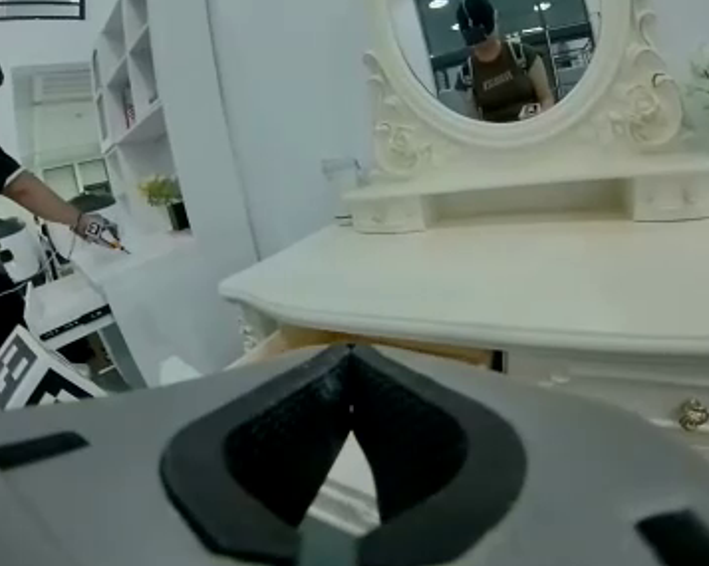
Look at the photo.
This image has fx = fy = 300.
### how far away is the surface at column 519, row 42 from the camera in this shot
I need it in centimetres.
Maybe 43.0 centimetres.

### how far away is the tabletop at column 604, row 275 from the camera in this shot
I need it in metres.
Looks like 0.301 metres.

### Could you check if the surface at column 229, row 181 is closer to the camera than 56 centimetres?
no

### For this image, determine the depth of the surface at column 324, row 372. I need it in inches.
About 3.9 inches.

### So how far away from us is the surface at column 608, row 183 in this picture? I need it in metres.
I'd say 0.434 metres.

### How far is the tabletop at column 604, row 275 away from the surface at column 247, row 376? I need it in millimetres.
Straight line: 388 millimetres.

